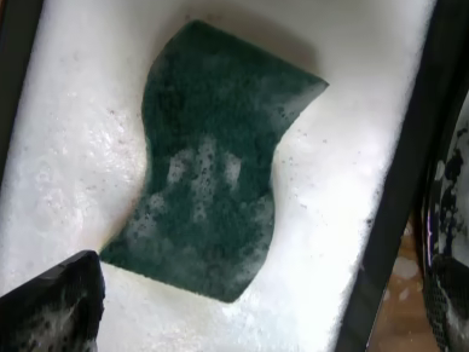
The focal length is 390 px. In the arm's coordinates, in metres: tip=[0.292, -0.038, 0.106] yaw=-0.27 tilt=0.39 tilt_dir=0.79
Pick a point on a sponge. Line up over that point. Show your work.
Sponge: at (219, 160)
Where the gripper would land: (225, 189)
Offset right in the image ≈ -0.003 m
Offset up in the image ≈ 0.014 m
Image right, in the arm's axes = (cos(yaw), sin(yaw)) = (cos(-0.27), sin(-0.27)) = (0.964, -0.267)
Image up, in the arm's axes = (-sin(yaw), cos(yaw)) = (0.267, 0.964)
Move = offset right × image right + offset up × image up = -0.003 × (0.964, -0.267) + 0.014 × (0.267, 0.964) = (0.001, 0.014) m
New position = tip + move = (0.292, -0.038) + (0.001, 0.014) = (0.293, -0.024) m
Distance to move = √(0.001² + 0.014²) = 0.014 m
Lined up already (within 0.02 m)? 0.014 < 0.02, so yes
